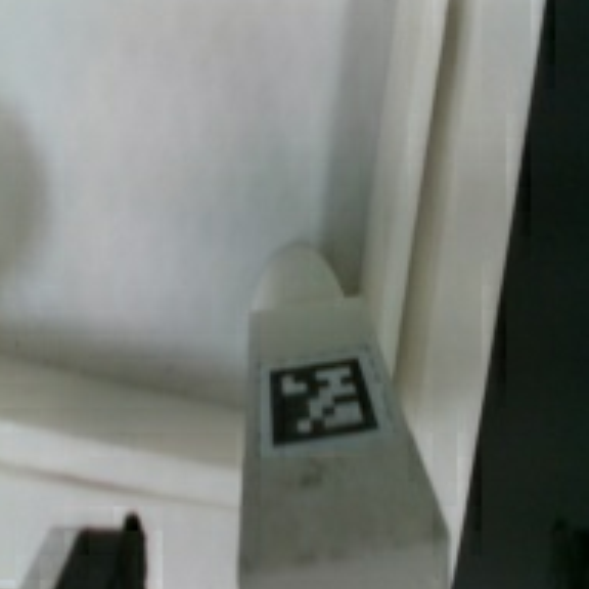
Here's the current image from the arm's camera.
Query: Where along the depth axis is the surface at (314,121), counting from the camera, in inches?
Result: approx. 6.0 in
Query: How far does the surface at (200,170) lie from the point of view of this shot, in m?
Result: approx. 0.151 m
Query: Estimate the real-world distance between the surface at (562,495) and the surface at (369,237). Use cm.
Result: approx. 10.1 cm
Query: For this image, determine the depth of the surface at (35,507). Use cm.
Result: approx. 13.2 cm
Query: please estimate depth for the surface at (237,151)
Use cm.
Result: approx. 15.1 cm
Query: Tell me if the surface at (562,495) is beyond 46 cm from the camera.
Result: no
